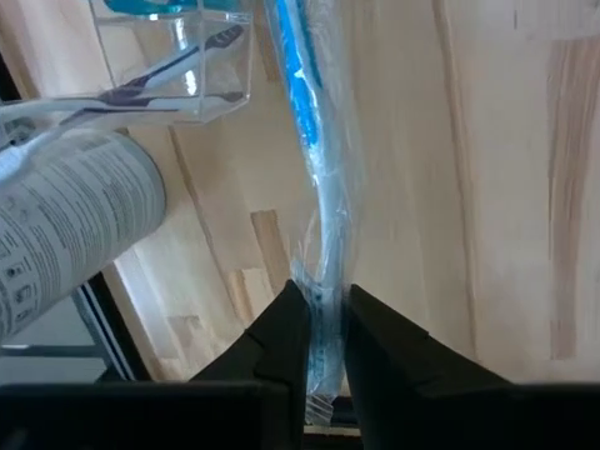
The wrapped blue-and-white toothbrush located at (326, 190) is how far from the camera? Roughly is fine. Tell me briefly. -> It's roughly 10 centimeters from the lens.
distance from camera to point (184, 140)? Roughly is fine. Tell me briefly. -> It's about 33 centimeters away.
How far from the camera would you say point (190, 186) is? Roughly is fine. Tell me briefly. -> It's roughly 34 centimeters from the lens.
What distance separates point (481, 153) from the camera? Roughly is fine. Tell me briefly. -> The depth is 28 centimeters.
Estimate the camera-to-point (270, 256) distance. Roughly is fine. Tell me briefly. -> Maybe 35 centimeters.
